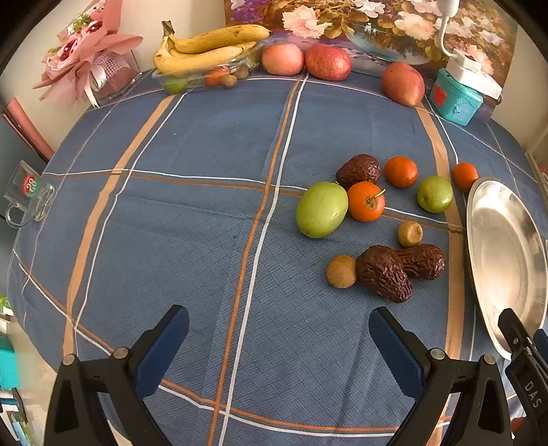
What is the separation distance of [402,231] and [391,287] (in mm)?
55

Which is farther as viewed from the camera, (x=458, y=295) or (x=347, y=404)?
(x=458, y=295)

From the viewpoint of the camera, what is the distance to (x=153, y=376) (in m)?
0.058

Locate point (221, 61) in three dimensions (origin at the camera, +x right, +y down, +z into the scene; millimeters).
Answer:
(-81, -254, 262)

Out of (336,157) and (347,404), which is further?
(336,157)

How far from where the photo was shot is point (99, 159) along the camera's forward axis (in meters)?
0.268

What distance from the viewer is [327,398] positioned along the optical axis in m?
0.127

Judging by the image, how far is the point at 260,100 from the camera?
0.278 m

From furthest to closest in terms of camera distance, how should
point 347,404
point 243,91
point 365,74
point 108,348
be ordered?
1. point 365,74
2. point 243,91
3. point 108,348
4. point 347,404

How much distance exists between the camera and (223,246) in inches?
7.42

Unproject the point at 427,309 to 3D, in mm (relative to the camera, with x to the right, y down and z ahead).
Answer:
(141, 76, 150)

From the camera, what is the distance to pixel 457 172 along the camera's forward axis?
0.195 meters

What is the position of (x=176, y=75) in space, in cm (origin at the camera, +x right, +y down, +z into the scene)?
(-16.2, -25.4, 27.6)

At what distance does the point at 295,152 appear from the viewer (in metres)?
0.231

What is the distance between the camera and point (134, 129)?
11.34 inches

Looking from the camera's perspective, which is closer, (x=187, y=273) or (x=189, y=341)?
(x=189, y=341)

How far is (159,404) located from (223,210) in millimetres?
200

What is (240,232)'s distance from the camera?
19.3cm

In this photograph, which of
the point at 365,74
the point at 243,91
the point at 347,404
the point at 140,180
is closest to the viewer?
the point at 347,404

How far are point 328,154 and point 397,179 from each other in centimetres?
8.0

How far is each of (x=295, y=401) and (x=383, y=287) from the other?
11.5 cm

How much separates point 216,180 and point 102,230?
161 mm

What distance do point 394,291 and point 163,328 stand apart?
0.157m
